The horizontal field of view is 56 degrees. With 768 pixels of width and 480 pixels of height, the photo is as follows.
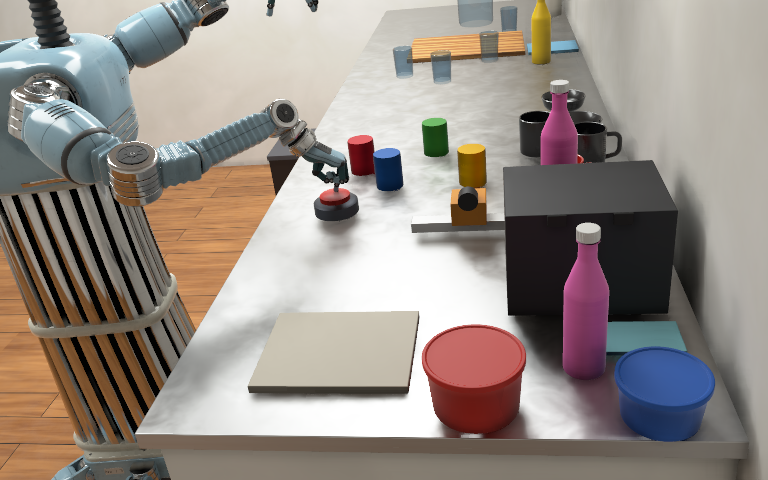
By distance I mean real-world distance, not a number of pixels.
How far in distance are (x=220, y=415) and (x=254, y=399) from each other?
56 mm

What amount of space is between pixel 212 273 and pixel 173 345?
4.939ft

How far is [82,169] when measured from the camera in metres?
1.323

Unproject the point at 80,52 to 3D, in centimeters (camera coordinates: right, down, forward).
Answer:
(-64.3, -39.7, 153.4)

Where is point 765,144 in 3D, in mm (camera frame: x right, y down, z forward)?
(444, -111, 842)

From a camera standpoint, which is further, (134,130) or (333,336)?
(134,130)

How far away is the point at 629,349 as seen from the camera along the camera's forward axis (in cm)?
110.6

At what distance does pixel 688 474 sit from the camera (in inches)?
39.19

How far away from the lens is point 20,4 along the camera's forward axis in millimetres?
4229

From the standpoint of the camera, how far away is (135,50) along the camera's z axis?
1777 millimetres

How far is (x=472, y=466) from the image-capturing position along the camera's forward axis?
1.039 metres

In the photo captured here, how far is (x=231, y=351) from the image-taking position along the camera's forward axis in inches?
48.19

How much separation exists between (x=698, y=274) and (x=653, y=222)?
0.402ft

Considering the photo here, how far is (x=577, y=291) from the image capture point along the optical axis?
100.1 centimetres

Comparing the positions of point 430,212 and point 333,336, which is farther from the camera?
point 430,212

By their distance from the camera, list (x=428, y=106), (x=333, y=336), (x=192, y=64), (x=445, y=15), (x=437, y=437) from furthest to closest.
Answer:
(x=192, y=64) > (x=445, y=15) > (x=428, y=106) > (x=333, y=336) > (x=437, y=437)

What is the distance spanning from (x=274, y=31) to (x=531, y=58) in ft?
6.448

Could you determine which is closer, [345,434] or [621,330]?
[345,434]

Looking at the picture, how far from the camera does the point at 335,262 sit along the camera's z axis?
1454mm

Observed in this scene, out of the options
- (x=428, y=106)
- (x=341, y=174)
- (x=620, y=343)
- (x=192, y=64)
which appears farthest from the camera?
(x=192, y=64)

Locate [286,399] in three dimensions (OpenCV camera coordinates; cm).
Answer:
(-14.8, 24.2, 110.0)

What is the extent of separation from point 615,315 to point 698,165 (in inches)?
10.76

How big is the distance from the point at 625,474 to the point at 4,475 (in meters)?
2.103
